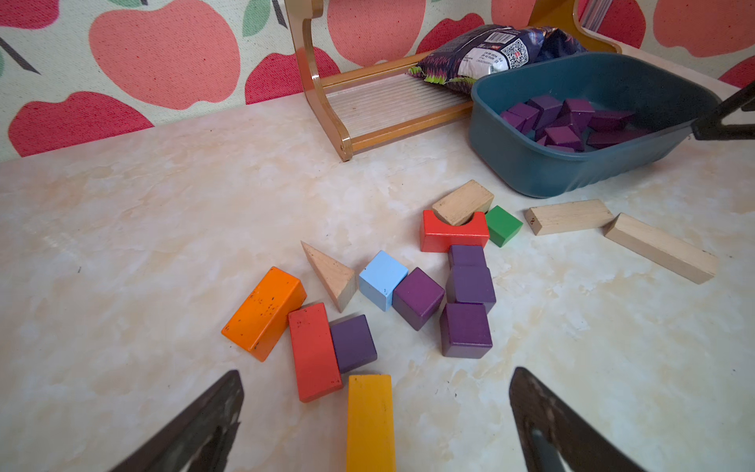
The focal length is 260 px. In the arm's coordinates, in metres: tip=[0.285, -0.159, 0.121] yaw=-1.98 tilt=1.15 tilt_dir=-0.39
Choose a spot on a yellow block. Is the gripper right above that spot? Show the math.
Yellow block: at (370, 421)
Where the gripper would land: (377, 415)
Offset right in the image ≈ -0.005 m
Offset up in the image ≈ -0.003 m
Image right, in the arm's axes = (cos(yaw), sin(yaw)) = (cos(-1.98), sin(-1.98)) = (-0.398, -0.917)
Image up, in the arm's axes = (-sin(yaw), cos(yaw)) = (0.917, -0.398)
Move = offset right × image right + offset up × image up = -0.005 × (-0.398, -0.917) + (-0.003) × (0.917, -0.398) = (-0.001, 0.006) m
New position = tip + move = (0.285, -0.159) + (-0.001, 0.006) = (0.284, -0.153) m
Length of the move = √((-0.001)² + 0.006²) = 0.006 m
Lined up (within 0.02 m)? 0.006 < 0.02, so yes
